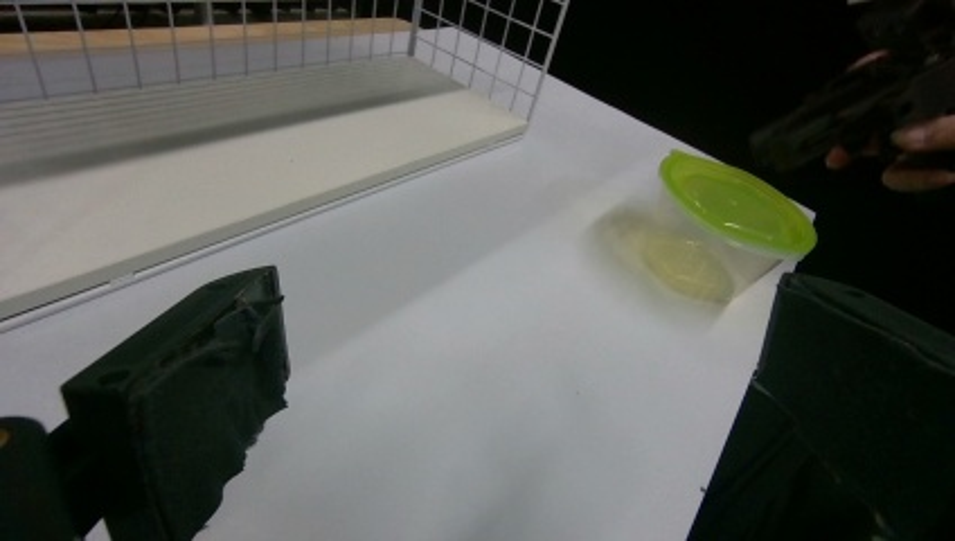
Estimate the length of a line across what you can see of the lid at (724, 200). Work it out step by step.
Real size ≈ 10.0 cm
Edges: (661, 169), (812, 245)
Size in the image = √((812 − 661)² + (245 − 169)²) = 169 px
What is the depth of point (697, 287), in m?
0.32
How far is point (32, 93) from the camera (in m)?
0.31
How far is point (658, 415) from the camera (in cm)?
24.5
